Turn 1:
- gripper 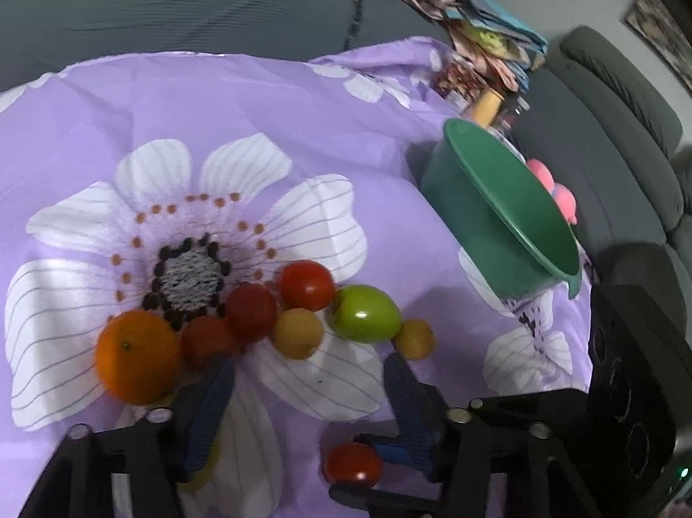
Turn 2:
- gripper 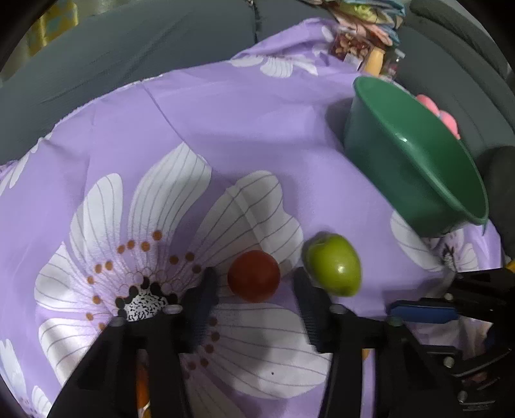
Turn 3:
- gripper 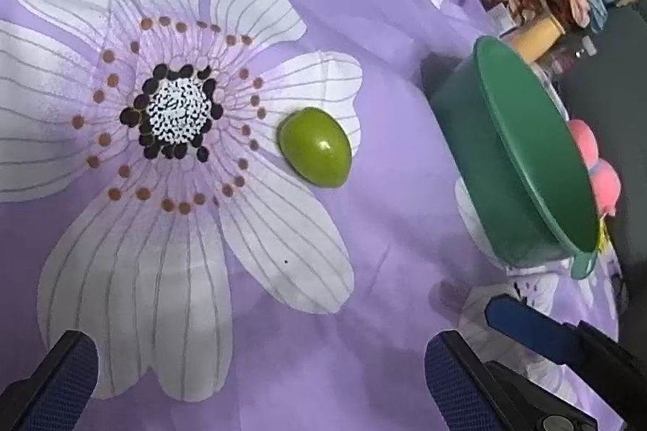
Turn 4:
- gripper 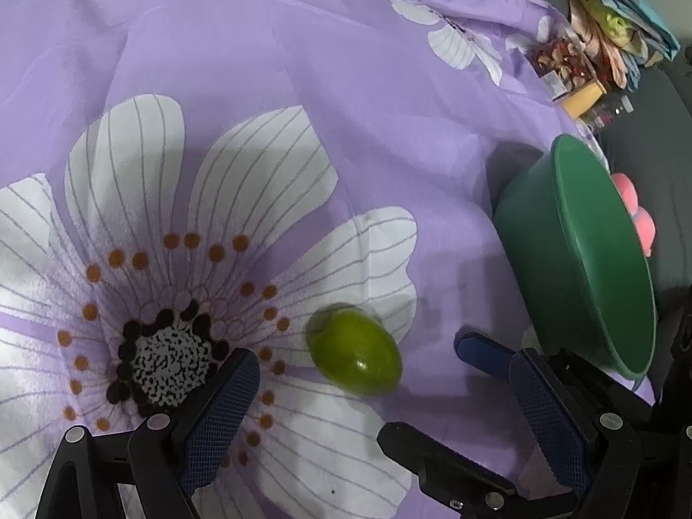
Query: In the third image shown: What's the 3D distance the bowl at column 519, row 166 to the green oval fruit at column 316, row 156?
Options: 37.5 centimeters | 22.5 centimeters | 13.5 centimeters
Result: 13.5 centimeters
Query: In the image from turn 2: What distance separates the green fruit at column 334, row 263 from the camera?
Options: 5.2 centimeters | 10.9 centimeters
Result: 10.9 centimeters
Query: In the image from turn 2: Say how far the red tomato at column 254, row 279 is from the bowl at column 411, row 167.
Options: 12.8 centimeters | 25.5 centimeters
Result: 12.8 centimeters
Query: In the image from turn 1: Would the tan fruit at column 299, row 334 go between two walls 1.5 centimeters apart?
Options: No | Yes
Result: No
